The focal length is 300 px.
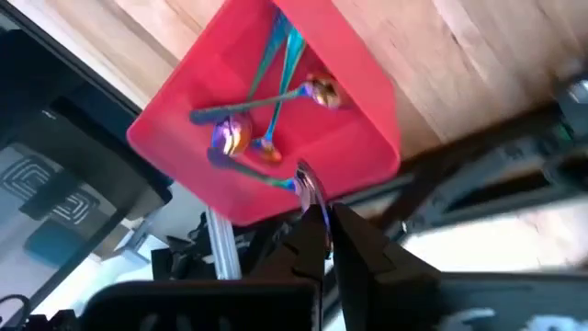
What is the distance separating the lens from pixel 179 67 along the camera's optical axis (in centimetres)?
18.5

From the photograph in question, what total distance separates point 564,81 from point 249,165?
25.0 cm

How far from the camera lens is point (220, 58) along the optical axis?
0.240m

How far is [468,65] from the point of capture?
0.186 metres

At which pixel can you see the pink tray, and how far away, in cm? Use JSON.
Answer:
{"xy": [357, 83], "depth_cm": 16.2}

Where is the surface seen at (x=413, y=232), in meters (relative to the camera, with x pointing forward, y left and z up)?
(0.221, -0.085, -0.048)

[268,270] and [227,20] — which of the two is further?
[227,20]

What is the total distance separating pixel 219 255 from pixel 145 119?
6.65 inches

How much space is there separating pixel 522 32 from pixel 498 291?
0.616 ft

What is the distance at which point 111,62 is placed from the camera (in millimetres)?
281

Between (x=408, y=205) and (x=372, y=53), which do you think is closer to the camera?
(x=372, y=53)

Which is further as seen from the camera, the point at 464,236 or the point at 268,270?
the point at 464,236

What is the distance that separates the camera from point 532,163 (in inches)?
7.52

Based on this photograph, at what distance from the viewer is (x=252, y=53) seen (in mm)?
229

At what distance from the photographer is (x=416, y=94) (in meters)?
0.210

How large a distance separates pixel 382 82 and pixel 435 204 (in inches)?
3.77

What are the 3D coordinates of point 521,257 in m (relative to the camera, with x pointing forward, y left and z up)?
(0.297, -0.223, -0.092)

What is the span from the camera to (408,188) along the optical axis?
0.234 m
